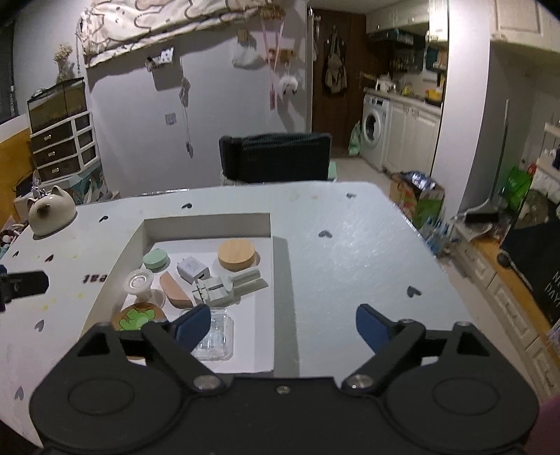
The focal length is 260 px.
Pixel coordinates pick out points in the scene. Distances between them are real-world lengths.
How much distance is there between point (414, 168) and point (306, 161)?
1600 millimetres

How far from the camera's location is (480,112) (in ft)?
3.556

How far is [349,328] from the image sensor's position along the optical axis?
1.129 feet

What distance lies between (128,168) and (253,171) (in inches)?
33.48

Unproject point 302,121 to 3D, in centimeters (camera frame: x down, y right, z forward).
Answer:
(-58.7, 7.7, 116.3)

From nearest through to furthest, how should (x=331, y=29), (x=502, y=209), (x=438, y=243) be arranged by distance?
(x=502, y=209)
(x=438, y=243)
(x=331, y=29)

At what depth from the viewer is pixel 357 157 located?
10.116 ft

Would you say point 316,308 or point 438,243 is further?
point 438,243

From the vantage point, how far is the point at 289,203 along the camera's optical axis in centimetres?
62.3

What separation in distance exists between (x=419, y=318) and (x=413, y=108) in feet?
7.006

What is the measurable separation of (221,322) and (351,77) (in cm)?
331.6

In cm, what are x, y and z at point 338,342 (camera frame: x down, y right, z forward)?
(13.3, 7.0, 32.6)

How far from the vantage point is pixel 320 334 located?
0.338 metres

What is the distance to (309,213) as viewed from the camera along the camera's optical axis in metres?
0.587

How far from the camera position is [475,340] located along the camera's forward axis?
0.067 meters

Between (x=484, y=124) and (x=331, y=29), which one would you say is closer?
(x=484, y=124)

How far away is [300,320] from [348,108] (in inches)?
126.42

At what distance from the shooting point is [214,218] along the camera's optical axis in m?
0.499

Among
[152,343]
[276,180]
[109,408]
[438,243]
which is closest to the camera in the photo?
[109,408]

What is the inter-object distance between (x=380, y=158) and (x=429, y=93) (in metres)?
1.081

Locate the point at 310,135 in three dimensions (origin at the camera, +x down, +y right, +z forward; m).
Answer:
(-0.355, 0.079, 0.813)

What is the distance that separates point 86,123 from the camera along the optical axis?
3.088 ft

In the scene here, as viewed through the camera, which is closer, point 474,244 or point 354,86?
point 474,244
